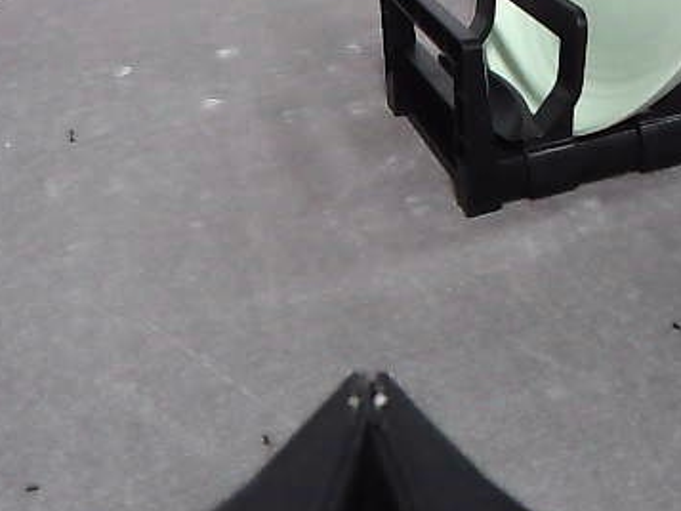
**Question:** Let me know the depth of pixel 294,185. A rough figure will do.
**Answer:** 16 in

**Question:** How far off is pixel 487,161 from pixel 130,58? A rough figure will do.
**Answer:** 11 in

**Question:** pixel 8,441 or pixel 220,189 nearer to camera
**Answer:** Pixel 8,441

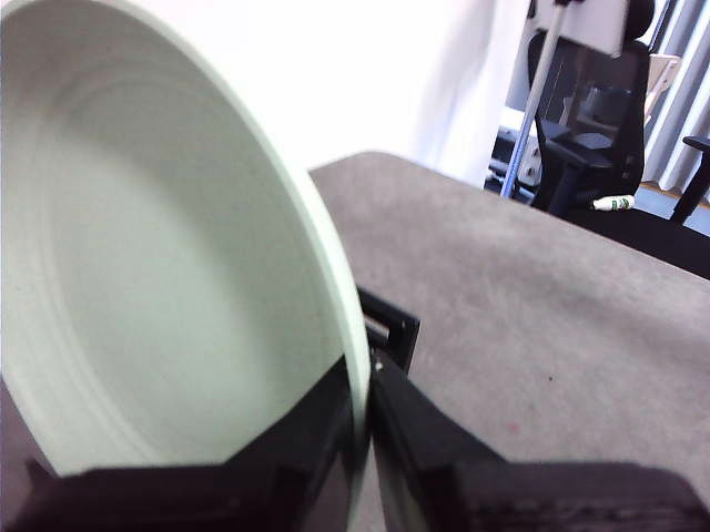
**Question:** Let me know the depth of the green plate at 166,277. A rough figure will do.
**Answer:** 7 in

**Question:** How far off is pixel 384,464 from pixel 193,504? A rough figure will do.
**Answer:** 2 in

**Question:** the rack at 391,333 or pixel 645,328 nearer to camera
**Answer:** The rack at 391,333

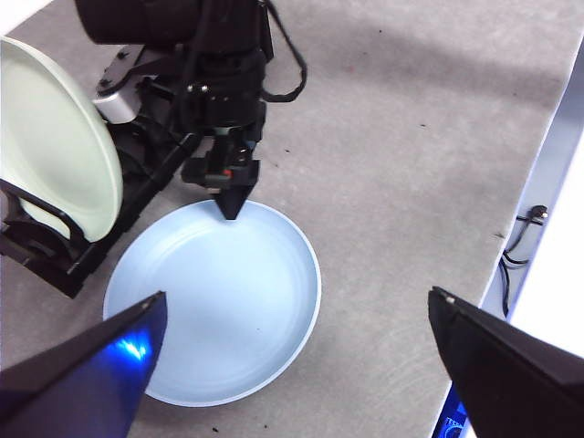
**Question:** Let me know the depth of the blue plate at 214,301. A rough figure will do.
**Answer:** 16 in

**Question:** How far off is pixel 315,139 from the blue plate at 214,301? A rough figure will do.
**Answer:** 9 in

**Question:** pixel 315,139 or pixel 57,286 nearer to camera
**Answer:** Pixel 57,286

